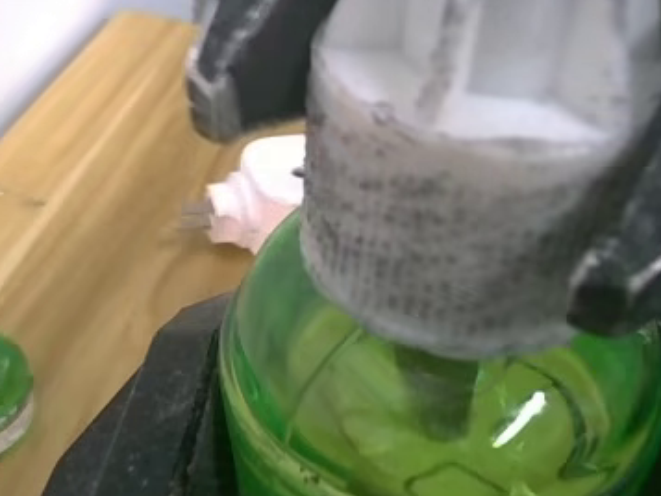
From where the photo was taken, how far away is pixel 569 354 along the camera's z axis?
62 mm

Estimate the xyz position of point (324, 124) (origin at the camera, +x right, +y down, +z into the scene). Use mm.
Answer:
(0, -9, 53)

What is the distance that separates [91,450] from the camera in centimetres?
6.5

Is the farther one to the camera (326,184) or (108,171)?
(108,171)

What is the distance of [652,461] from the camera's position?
6.7cm

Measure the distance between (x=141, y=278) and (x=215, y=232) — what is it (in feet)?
0.132

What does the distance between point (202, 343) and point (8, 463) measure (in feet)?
0.760

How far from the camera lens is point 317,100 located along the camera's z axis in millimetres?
54

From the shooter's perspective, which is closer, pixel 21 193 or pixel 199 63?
pixel 199 63

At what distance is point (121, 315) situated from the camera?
32.6cm

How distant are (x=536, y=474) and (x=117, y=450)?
3.6 cm

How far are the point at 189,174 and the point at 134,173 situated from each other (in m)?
0.029

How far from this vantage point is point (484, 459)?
6.1cm

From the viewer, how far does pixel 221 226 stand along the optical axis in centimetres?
34.4

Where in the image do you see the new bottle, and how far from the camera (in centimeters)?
[443,459], 6.0 centimeters

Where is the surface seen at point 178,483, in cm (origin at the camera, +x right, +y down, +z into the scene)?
(-1.3, 1.9, 6.0)

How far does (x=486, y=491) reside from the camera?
61 mm

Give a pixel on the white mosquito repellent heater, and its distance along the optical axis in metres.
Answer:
(258, 191), 0.336 metres
